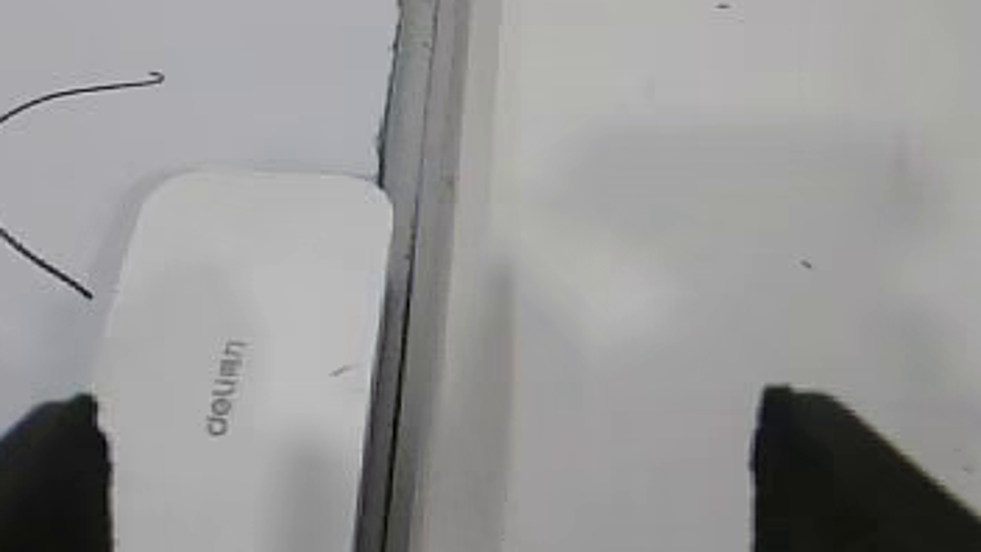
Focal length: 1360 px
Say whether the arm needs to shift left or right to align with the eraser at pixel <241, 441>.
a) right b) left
b
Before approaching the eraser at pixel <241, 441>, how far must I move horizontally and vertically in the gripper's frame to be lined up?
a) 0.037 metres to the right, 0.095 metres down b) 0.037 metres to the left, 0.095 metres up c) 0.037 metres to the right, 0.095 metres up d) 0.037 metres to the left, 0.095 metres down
d
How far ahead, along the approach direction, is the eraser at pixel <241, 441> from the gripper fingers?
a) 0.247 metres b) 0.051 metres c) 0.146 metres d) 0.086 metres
c
